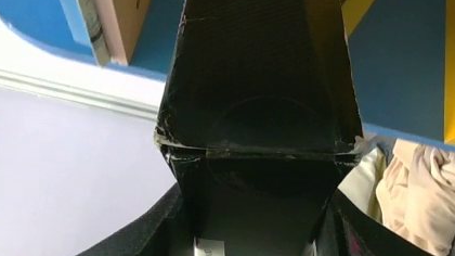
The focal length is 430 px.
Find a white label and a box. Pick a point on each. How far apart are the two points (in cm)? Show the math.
White label: at (210, 252), depth ≈ 14.3 cm
Box: at (258, 127), depth ≈ 9.8 cm
Offset in the image plane ≈ 4.5 cm
Depth offset = 14.3 − 9.8 = 4.5 cm
Straight-line distance = √(offset in the image plane² + depth offset²) = √(4.5² + 4.5²) = 6.4 cm
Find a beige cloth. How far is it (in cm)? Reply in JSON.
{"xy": [431, 186], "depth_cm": 50.9}
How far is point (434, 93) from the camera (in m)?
0.35
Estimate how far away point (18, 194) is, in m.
0.92
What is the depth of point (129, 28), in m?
0.28
